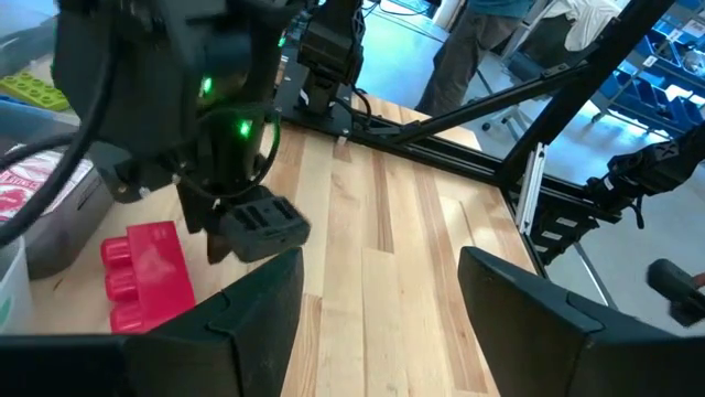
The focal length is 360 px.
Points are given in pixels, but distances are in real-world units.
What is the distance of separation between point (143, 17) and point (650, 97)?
498.4cm

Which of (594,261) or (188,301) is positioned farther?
(594,261)

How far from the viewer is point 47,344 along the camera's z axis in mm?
35

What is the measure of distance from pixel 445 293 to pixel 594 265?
2208 millimetres

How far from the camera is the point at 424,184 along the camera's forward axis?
577 millimetres

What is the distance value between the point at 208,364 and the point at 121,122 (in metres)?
0.145

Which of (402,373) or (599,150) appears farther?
(599,150)

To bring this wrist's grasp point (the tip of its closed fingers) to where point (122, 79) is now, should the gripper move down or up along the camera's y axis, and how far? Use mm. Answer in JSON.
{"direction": "up", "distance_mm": 70}

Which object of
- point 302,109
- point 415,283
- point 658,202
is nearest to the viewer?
point 415,283

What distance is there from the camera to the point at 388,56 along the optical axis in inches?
126.36

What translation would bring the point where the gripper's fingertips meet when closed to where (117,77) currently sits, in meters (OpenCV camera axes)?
(-0.109, -0.071, 0.038)

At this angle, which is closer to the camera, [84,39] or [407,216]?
[84,39]

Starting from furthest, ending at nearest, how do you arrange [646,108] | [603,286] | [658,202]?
[646,108] → [658,202] → [603,286]

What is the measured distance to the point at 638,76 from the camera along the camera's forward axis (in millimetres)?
3744

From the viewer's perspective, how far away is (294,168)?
0.491 m

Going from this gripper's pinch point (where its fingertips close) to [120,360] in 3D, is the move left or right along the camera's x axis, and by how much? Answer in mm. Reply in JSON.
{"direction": "left", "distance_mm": 33}

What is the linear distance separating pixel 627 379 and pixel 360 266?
365 millimetres

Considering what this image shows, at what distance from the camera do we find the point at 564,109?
0.550 metres

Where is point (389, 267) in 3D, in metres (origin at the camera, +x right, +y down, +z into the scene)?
(0.041, 0.078, 0.424)

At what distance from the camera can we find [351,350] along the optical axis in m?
0.336

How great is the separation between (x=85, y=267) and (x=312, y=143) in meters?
0.328

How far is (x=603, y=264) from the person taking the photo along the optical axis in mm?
2188

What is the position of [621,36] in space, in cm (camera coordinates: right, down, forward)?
(35.8, -22.1, 47.3)

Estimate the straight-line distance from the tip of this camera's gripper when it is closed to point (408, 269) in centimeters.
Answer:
33.5

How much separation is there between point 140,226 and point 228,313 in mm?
296

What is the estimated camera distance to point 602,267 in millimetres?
2163

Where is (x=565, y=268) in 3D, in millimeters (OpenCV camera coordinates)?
(1203, 380, 2021)
